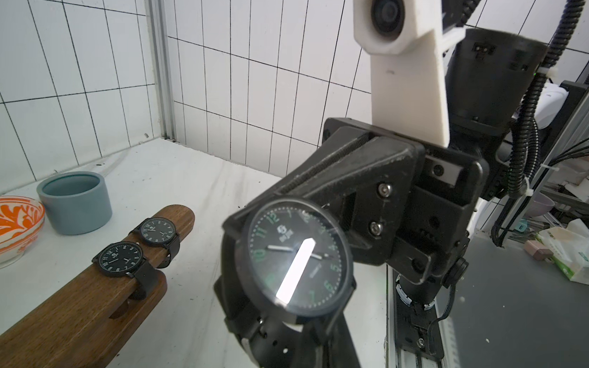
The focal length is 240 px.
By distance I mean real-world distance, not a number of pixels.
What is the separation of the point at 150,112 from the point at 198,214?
16.84 inches

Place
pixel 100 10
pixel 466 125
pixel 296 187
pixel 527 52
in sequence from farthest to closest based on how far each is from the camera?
pixel 100 10
pixel 466 125
pixel 527 52
pixel 296 187

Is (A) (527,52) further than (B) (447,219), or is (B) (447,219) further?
(A) (527,52)

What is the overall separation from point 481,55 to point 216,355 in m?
0.39

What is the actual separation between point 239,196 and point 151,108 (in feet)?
1.38

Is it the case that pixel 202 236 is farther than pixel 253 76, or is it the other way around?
pixel 253 76

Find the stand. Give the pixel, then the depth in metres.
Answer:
(80,304), 0.255 metres

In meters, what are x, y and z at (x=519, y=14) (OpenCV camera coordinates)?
(0.452, -0.320, 0.422)

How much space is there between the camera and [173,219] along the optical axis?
36.2cm

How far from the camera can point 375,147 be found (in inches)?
4.49

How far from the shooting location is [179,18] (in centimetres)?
66.8

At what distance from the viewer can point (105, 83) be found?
24.39 inches

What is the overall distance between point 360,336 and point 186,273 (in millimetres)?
276

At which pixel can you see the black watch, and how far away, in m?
(296, 256), 0.080 m

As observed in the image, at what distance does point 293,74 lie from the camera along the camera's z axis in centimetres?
62.5

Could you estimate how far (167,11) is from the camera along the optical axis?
67.0 cm

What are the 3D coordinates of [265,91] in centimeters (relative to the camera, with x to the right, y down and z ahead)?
(-7.7, -24.3, 67.3)

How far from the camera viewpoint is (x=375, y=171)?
0.10m

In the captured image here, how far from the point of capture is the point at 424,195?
4.71 inches
